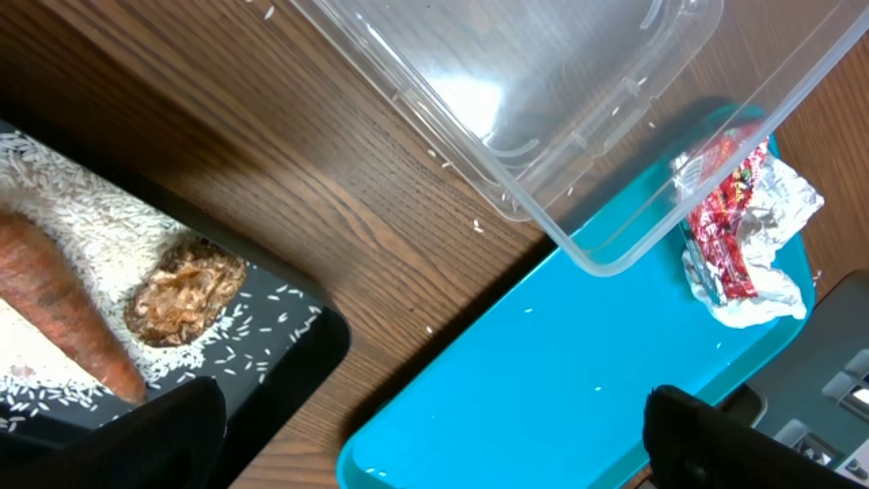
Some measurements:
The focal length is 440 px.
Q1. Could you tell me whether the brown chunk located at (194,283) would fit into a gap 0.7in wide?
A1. no

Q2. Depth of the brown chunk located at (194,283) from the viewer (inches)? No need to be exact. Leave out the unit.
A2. 9

